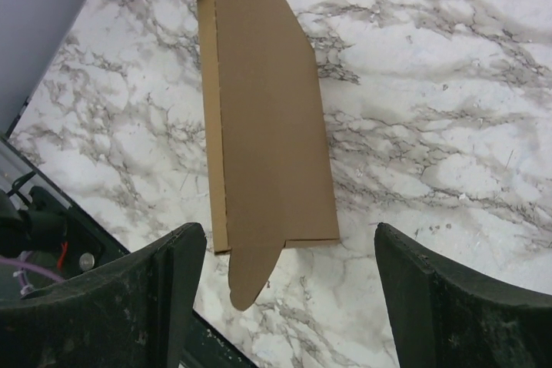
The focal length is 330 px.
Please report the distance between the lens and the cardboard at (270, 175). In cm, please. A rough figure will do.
About 25 centimeters.
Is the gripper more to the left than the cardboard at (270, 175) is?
No.
